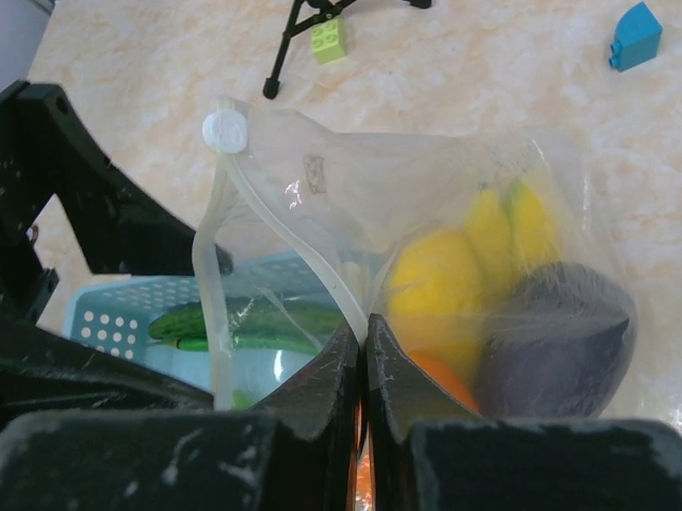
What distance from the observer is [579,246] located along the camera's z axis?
13.01 inches

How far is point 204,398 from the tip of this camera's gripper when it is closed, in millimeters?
84

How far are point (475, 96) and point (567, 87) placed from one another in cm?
7.8

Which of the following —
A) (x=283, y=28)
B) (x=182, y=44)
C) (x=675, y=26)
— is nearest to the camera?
(x=675, y=26)

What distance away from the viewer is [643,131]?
339mm

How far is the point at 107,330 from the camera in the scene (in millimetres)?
445

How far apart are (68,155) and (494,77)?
1.136ft

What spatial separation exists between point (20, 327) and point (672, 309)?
35.9cm

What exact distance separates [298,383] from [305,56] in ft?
1.63

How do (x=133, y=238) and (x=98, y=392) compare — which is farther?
(x=133, y=238)

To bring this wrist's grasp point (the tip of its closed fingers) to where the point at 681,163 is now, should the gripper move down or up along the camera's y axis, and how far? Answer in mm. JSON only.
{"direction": "up", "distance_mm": 90}

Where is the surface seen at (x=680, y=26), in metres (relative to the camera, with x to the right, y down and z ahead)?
(0.276, -0.187, 0.351)

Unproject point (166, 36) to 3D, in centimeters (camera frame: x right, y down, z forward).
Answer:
(-23.6, -29.8, 64.5)

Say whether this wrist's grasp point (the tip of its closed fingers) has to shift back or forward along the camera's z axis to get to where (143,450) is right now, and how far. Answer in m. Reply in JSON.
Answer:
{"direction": "back", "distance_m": 0.116}

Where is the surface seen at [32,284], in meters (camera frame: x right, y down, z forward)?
(-0.148, 0.014, 0.232)

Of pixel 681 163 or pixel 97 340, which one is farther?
pixel 97 340

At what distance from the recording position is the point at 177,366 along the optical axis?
1.499 feet

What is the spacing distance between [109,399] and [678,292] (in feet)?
1.12

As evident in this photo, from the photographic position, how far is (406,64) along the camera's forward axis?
45.7 cm

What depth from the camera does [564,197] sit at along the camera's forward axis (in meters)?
0.35

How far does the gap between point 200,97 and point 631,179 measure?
47.9cm

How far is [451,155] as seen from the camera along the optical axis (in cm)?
39.9

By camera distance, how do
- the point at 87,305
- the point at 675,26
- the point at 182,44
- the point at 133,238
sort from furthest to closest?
the point at 182,44
the point at 87,305
the point at 675,26
the point at 133,238

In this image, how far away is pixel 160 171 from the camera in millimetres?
564

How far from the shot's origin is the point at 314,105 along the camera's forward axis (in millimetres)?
491

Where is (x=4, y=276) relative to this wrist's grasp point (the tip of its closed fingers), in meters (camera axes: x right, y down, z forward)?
(-0.157, -0.012, 0.066)
